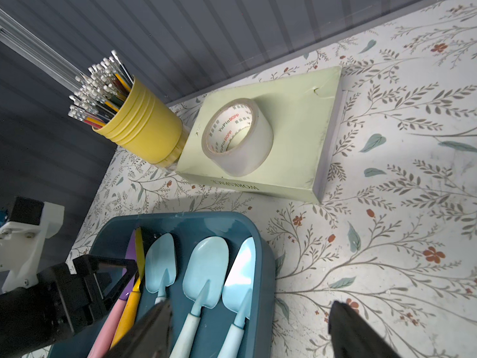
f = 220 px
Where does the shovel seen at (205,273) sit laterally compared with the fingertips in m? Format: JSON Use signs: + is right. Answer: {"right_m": -0.069}
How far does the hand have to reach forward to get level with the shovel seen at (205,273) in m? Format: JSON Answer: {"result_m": 0.164}
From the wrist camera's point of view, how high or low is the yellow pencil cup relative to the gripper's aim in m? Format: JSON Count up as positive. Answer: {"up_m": 0.011}
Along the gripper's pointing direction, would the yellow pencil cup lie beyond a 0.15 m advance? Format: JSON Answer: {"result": true}
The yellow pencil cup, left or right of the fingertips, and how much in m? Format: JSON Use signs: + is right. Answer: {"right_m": -0.190}
